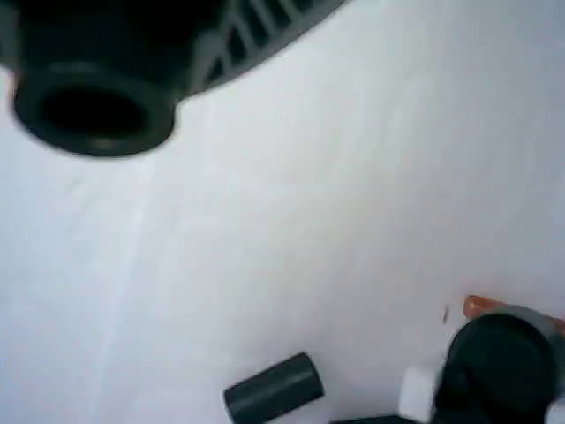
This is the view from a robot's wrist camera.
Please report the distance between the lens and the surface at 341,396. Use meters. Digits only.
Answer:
0.300
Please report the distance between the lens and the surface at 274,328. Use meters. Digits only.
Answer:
0.306
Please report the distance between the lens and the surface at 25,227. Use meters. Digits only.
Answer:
0.304
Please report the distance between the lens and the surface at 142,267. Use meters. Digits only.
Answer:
0.306
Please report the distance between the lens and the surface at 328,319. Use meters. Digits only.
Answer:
0.312
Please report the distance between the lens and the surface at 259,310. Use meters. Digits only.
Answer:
0.307
